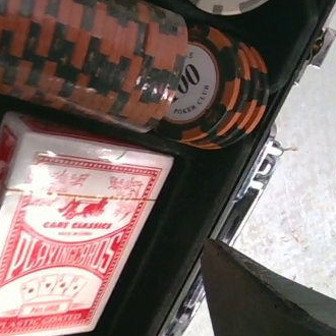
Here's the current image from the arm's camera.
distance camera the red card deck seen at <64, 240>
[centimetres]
15.7 cm.
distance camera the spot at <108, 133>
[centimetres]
15.3 cm.
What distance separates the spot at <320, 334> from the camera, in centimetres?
7.6 cm.
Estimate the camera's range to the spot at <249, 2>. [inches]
5.7 in.
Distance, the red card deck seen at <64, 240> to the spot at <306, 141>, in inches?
5.0 in.
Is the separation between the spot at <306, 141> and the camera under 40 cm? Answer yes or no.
Yes.
